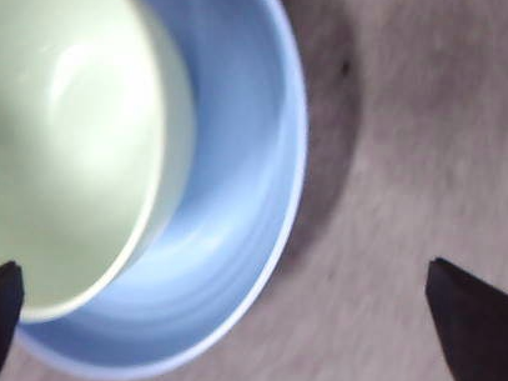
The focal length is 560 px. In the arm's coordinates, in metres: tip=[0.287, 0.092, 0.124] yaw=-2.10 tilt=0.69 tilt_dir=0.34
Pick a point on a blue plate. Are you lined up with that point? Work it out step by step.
Blue plate: at (204, 272)
Spot straight below the gripper: (369, 236)
Offset right in the picture ≈ -0.068 m
Offset up in the picture ≈ -0.020 m
Picture right, in the arm's axes = (cos(yaw), sin(yaw)) = (cos(-2.10), sin(-2.10)) = (-0.505, -0.863)
Picture up, in the arm's axes = (-sin(yaw), cos(yaw)) = (0.863, -0.505)
Move = offset right × picture right + offset up × picture up = -0.068 × (-0.505, -0.863) + (-0.020) × (0.863, -0.505) = (0.017, 0.069) m
Goal = tip + move = (0.287, 0.092) + (0.017, 0.069) = (0.304, 0.161) m
Length of the move = √(0.017² + 0.069²) = 0.071 m
Lined up (within 0.02 m)? 0.071 ≥ 0.02, so no
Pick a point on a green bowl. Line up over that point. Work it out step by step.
Green bowl: at (48, 123)
Spot straight below the gripper: (369, 236)
Offset right in the picture ≈ -0.154 m
Offset up in the picture ≈ 0.045 m
Picture right, in the arm's axes = (cos(yaw), sin(yaw)) = (cos(-2.10), sin(-2.10)) = (-0.505, -0.863)
Picture up, in the arm's axes = (-sin(yaw), cos(yaw)) = (0.863, -0.505)
Move = offset right × picture right + offset up × picture up = -0.154 × (-0.505, -0.863) + 0.045 × (0.863, -0.505) = (0.117, 0.110) m
Goal = tip + move = (0.287, 0.092) + (0.117, 0.110) = (0.404, 0.202) m
Length of the move = √(0.117² + 0.110²) = 0.161 m
Lined up before moving (within 0.02 m)? 0.161 ≥ 0.02, so no
